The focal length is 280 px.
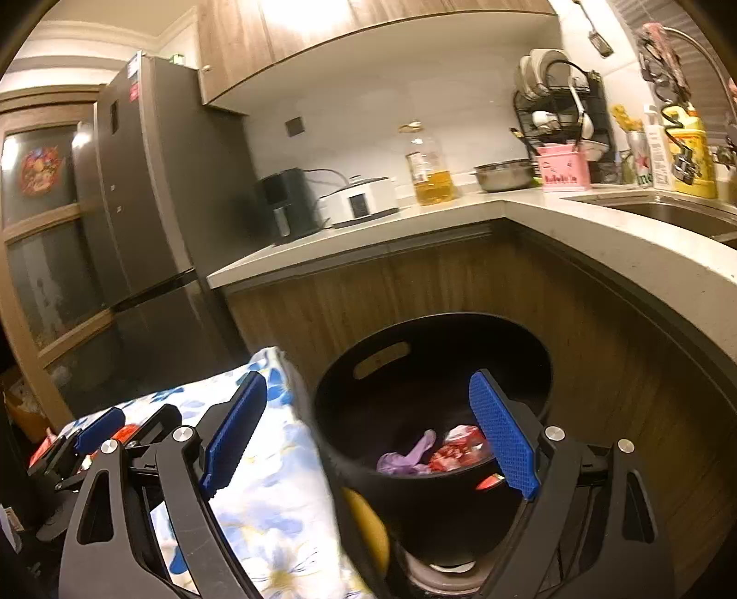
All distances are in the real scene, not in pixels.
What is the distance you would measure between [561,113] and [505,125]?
1.291ft

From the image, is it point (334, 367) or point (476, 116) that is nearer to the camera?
point (334, 367)

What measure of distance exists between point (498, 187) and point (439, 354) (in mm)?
871

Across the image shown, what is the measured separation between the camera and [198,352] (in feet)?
2.955

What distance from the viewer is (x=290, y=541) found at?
0.566 ft

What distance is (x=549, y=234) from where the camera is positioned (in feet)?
1.287

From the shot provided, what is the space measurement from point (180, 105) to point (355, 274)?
100.3cm

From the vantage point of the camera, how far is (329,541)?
169 mm

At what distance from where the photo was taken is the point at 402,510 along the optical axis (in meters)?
0.177

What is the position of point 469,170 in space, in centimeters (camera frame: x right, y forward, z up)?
(45.3, 113.3, 57.9)

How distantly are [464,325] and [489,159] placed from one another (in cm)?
110.7

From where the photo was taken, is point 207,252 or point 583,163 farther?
point 207,252

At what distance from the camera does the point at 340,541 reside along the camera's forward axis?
0.170 metres

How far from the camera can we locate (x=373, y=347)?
33.9 centimetres

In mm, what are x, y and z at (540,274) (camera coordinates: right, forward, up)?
(385, 556, 56)

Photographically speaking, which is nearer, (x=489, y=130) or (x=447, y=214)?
(x=447, y=214)

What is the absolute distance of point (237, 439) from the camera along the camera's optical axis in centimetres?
7.8

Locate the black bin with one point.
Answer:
[368,462]
